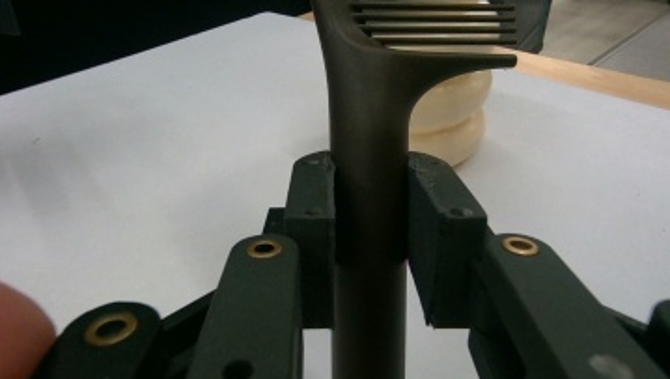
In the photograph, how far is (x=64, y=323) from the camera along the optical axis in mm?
207

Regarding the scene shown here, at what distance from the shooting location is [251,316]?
2.24 inches

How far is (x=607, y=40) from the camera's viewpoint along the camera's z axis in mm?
2218

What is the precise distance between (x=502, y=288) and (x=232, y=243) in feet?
0.654

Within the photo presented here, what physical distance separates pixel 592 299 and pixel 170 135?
0.350 m

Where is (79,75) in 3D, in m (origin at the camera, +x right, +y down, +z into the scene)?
(-0.302, -0.135, 0.481)

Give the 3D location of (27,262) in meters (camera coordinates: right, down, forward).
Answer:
(-0.187, 0.044, 0.245)

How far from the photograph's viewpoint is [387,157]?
89 mm

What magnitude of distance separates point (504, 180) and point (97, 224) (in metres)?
0.269

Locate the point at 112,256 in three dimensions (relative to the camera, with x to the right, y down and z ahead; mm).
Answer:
(-133, 40, 242)

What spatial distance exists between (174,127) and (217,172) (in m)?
0.092

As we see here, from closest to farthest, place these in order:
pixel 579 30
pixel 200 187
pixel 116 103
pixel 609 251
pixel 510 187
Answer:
pixel 609 251 → pixel 510 187 → pixel 200 187 → pixel 116 103 → pixel 579 30

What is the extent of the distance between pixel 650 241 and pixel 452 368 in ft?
0.442

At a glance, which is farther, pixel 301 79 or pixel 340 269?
pixel 301 79

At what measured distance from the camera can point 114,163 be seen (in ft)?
1.063

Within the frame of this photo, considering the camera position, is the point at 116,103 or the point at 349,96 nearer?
the point at 349,96

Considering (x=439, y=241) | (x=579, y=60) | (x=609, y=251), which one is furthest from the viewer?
(x=579, y=60)

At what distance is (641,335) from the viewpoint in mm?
62

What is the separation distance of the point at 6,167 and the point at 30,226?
101mm

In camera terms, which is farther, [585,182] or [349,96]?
[585,182]

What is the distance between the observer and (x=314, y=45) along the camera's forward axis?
0.493m

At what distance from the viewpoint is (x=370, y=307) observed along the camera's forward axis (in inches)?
3.67

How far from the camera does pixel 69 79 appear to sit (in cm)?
47.3
